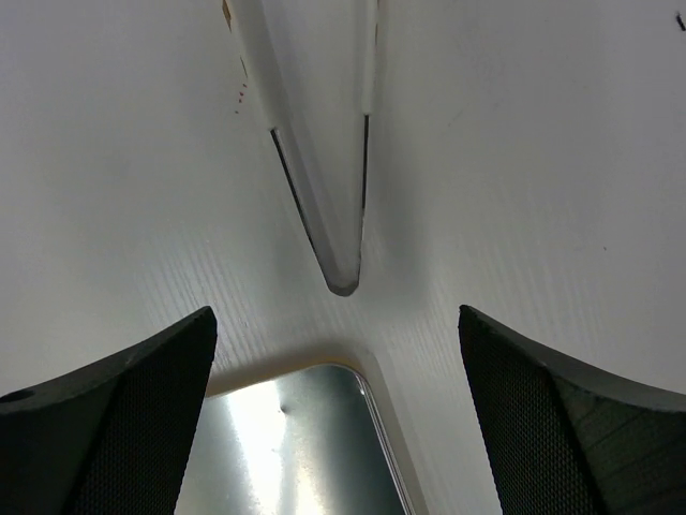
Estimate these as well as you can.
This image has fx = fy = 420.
What distance separates pixel (401,17) from the camera, in centimetres?
18.5 centimetres
How distant is pixel (48,487) from pixel (432,91), in centimetres?
19.0 centimetres
Pixel (432,91) is less than 40 centimetres from camera, true?
yes
For this image, determine the depth of pixel (482,351). Give it in centimetres.
12.5 centimetres
